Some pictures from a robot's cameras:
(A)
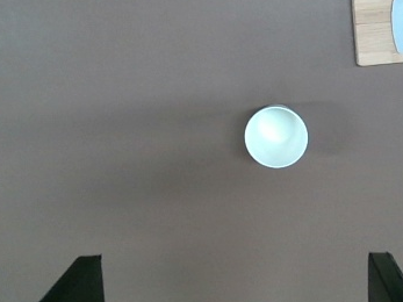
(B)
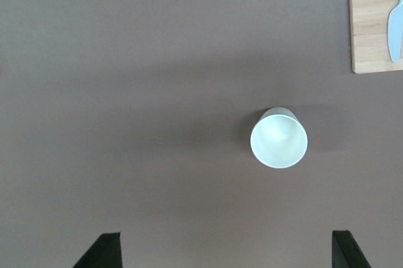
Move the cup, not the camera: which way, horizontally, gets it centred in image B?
Left.
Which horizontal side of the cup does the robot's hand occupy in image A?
Left.
